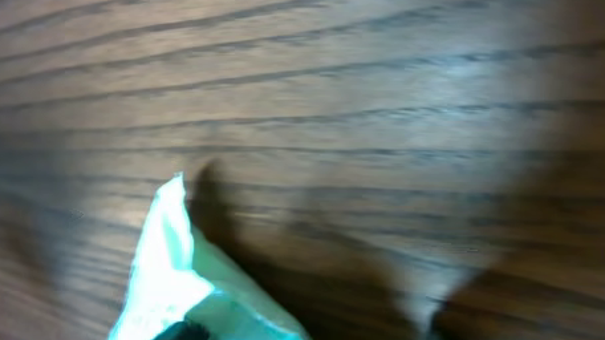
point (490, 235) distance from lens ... 0.08 m.
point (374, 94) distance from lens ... 0.08 m.
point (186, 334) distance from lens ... 0.09 m.
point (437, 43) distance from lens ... 0.08 m.
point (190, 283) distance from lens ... 0.10 m.
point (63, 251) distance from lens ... 0.15 m.
